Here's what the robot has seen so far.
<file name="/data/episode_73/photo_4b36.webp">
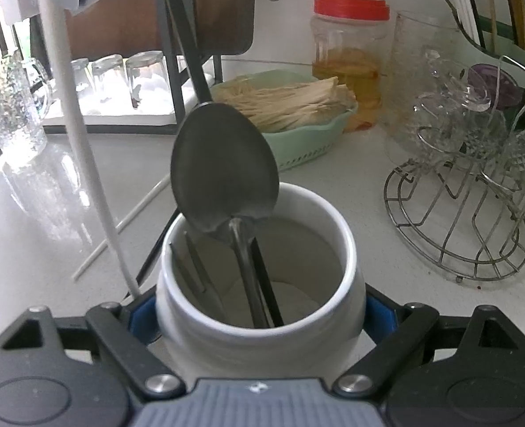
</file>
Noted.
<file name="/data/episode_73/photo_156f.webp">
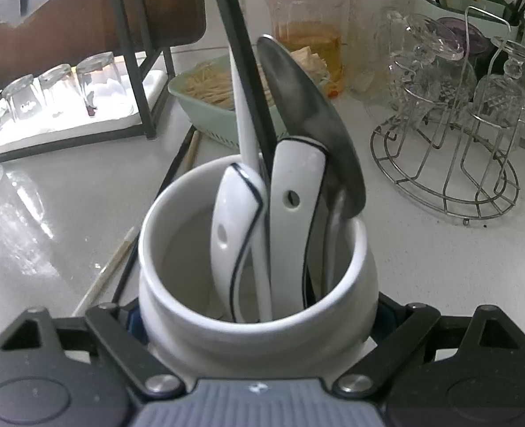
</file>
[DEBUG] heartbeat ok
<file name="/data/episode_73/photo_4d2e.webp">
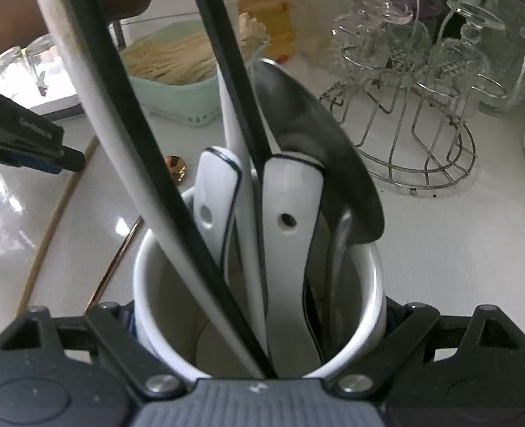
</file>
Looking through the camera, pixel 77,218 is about 25 cm away.
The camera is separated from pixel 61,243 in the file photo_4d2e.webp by 24 cm.
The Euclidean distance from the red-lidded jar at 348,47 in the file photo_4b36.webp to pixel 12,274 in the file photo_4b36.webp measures 44 cm.
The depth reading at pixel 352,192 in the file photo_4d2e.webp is 9 cm.
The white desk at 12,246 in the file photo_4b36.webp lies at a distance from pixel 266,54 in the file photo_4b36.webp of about 43 cm.
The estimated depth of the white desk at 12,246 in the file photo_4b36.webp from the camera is 27 cm.
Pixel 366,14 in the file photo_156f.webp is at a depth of 33 cm.
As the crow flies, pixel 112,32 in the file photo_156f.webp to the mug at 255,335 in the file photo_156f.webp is 42 cm.
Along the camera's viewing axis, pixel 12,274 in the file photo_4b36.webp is 24 cm out.
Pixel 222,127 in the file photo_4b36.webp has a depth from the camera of 9 cm.
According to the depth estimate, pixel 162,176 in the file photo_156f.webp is 31 cm from the camera.
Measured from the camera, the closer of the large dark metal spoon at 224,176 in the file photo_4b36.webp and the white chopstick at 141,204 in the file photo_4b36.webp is the large dark metal spoon.
